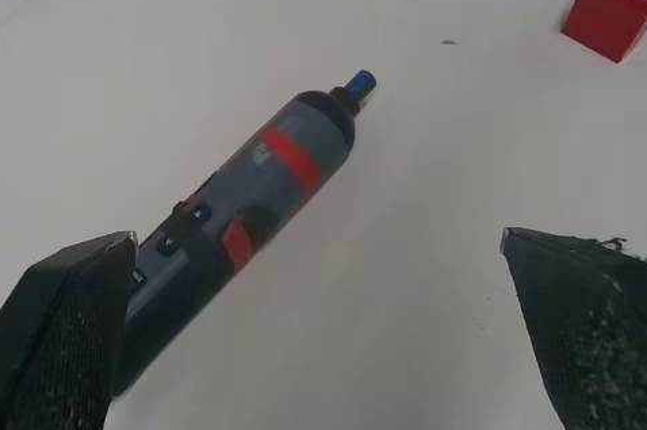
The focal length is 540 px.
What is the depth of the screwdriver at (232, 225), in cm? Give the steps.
Actual span ≈ 3.2 cm
Opposite edges: (197, 191), (258, 250)
Span in the image = √((258 − 197)² + (250 − 191)²) = 85 px
Distance from the camera = focal length × actual span / span in the image = 540 × 3.2 / 85 = 20.3 cm
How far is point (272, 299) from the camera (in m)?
0.21
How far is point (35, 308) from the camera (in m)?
0.07
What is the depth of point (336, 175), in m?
0.23
